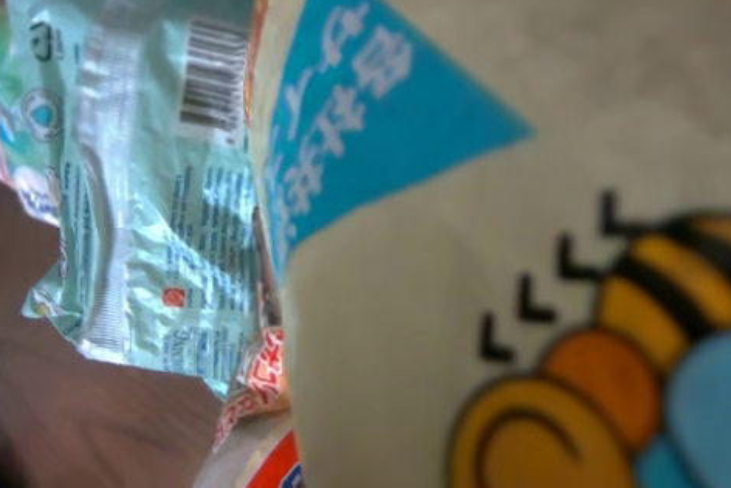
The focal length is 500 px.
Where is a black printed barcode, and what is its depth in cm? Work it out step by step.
Position in the image: (219, 41)
Opposite edges: (209, 127), (219, 22)
Size in pixels = √((219 − 209)² + (127 − 22)²) = 105 px
Real size ≈ 2.4 cm
Depth = focal length × real size / size in pixels = 500 × 2.4 / 105 = 11.4 cm
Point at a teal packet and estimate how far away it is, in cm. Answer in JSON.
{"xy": [129, 28], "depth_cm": 11.1}
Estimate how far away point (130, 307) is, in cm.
12.3
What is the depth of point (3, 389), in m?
0.344
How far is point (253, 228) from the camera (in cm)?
12.1
